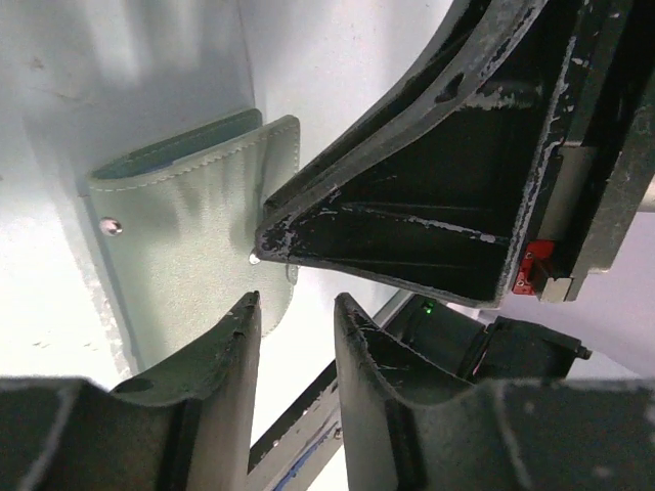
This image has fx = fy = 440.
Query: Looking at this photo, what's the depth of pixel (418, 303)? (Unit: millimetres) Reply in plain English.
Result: About 431 millimetres.
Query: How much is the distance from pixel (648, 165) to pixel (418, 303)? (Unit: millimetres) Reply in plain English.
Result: Around 330 millimetres.
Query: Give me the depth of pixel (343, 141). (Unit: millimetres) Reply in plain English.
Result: 152 millimetres.
